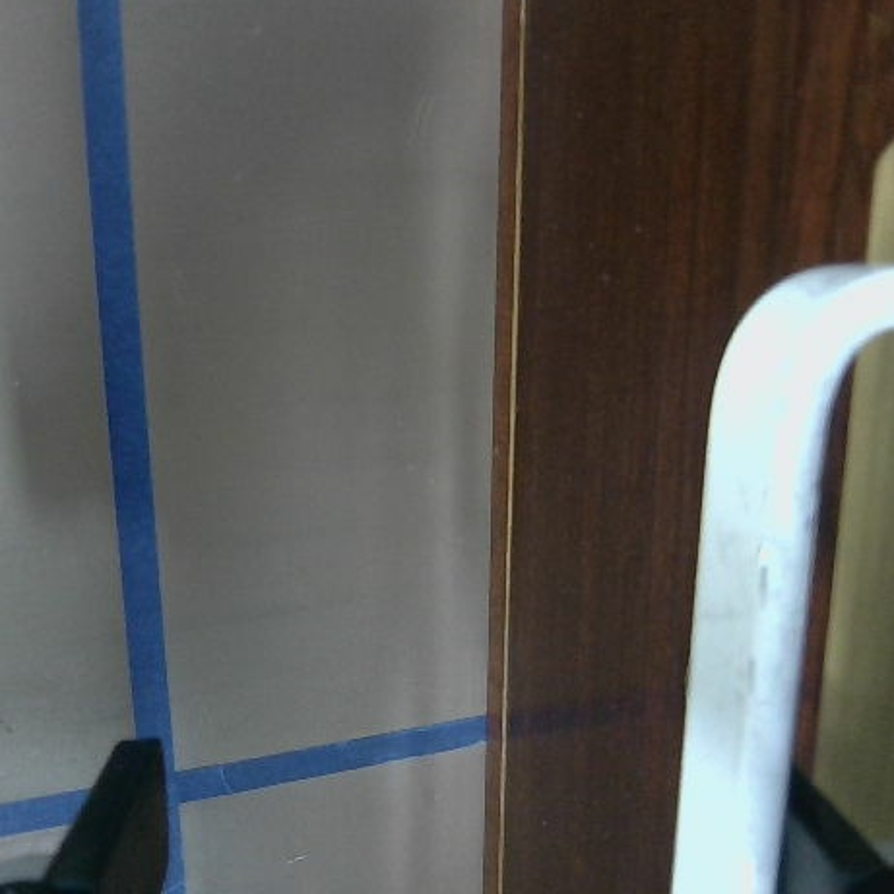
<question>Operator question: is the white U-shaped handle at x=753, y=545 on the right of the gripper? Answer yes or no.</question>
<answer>yes</answer>
